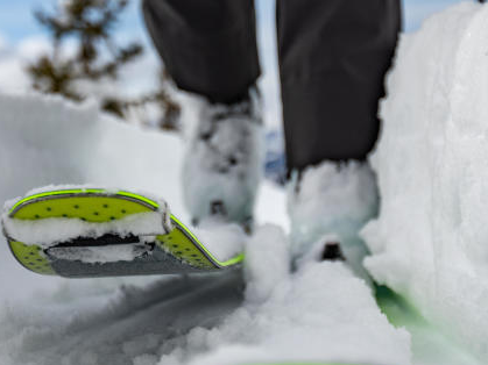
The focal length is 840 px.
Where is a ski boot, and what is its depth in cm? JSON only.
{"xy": [224, 162], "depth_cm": 107.8}
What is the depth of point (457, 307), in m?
0.659
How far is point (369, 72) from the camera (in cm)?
90.6
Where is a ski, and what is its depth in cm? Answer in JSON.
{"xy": [103, 236], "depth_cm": 68.0}
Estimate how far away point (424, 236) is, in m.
0.731
